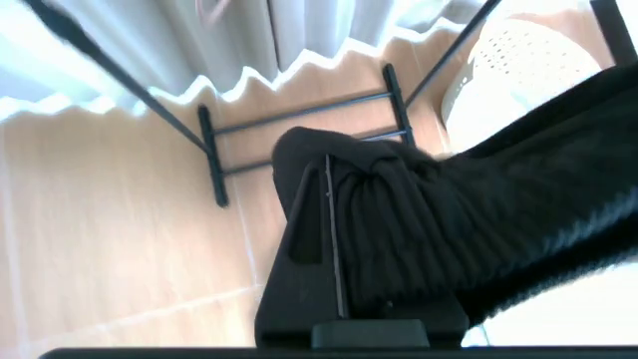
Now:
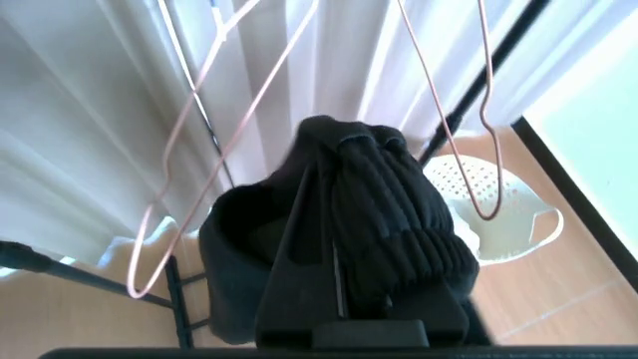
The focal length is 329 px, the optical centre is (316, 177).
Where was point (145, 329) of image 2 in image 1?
[181, 171]
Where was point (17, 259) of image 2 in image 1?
[69, 30]
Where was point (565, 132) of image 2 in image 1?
out of view
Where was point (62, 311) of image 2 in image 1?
[106, 147]
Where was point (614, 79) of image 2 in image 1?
out of view
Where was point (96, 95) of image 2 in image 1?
out of view
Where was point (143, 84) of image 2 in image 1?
out of view
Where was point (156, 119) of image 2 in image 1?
out of view
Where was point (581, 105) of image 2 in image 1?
out of view
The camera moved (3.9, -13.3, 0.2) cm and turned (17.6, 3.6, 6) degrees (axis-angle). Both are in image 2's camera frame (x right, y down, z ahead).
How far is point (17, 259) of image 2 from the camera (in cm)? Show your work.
Same point in image 1: (69, 30)
Lens distortion: small
Corrected for the turn = (69, 30) rotated by (-17.6, -3.6, -6) degrees = (46, 161)
Parallax in y = 161 - 259 = -98 px
Pixels from centre = 161 - 177 = -16 px
Depth = (focal length × move down - pixels from centre × move ahead) / parallax = (329 × (-13.3) - (-16) × 0.2) / (-98) = (-4375.7 - (-3.2)) / (-98) = -4372.5 / (-98) = 44.6 cm
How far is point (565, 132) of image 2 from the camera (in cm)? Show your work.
Same point in image 1: out of view, so can't triangulate
Depth ≈ 142.6 cm
